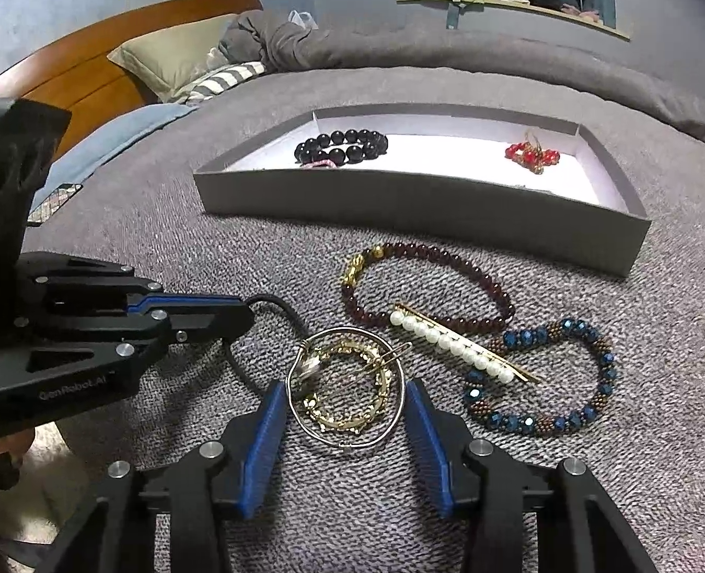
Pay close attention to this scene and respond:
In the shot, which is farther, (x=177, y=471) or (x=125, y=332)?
(x=125, y=332)

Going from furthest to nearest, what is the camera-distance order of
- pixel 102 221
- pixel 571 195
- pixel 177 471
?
pixel 102 221, pixel 571 195, pixel 177 471

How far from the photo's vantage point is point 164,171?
1.269 ft

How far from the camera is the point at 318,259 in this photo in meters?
0.16

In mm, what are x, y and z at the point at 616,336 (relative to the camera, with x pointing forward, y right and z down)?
(108, 120, 20)

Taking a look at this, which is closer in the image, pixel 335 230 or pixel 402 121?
pixel 335 230

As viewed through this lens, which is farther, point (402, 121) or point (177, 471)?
point (402, 121)

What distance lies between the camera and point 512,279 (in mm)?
134

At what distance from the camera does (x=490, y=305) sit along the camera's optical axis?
13.0 cm

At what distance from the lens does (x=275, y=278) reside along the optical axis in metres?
0.16

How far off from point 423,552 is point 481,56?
915 millimetres

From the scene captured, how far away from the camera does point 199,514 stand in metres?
0.05

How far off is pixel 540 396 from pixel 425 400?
1.99 inches

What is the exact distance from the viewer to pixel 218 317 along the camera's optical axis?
5.45 inches

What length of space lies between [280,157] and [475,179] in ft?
0.74

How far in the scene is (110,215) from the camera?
11.44 inches

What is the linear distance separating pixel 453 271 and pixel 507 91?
54.2 cm

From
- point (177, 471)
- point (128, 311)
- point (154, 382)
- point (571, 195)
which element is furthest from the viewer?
point (571, 195)

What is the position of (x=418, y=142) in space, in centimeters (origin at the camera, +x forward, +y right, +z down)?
(28.2, 6.4, -13.8)

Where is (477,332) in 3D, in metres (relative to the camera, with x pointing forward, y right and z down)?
(0.126, 0.052, 0.018)

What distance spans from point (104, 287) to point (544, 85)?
2.743ft

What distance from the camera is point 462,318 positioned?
0.421 feet

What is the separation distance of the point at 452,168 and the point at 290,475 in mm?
231
